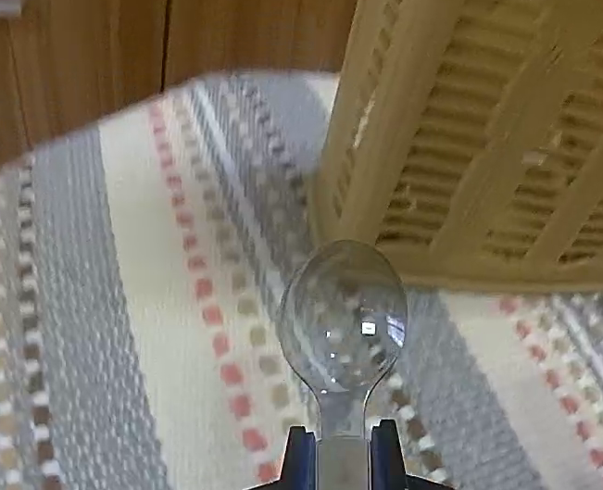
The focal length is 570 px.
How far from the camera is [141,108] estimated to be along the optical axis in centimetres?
29.3

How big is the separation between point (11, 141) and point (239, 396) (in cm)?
34.8

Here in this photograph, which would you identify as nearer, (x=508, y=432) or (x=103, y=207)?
(x=508, y=432)

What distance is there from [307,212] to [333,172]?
1.38 inches

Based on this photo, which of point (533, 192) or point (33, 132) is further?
point (33, 132)

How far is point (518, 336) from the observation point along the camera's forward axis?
22.9 cm

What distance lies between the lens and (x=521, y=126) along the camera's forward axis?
0.18m

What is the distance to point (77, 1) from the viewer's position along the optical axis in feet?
1.15

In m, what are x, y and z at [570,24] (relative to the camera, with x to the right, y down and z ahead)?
(0.078, -0.068, 0.148)

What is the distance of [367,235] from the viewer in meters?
0.22

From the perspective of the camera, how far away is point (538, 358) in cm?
22.2

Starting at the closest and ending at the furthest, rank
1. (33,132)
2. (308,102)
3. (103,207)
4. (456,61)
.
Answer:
(456,61)
(103,207)
(308,102)
(33,132)

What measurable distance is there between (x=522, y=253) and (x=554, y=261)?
0.02 meters

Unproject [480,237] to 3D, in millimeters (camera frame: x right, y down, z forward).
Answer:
(71, -4, 220)

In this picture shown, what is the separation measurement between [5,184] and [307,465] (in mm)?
209

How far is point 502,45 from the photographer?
15.6 cm

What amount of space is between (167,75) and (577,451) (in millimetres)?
368

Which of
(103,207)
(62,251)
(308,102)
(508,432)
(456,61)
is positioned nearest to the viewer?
(456,61)

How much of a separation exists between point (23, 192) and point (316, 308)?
16.3 centimetres

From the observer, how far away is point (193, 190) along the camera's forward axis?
0.26 meters

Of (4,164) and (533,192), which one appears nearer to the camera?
(533,192)

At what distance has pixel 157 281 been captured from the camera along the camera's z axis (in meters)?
0.22

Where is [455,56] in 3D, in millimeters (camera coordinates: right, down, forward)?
(45, -57, 160)
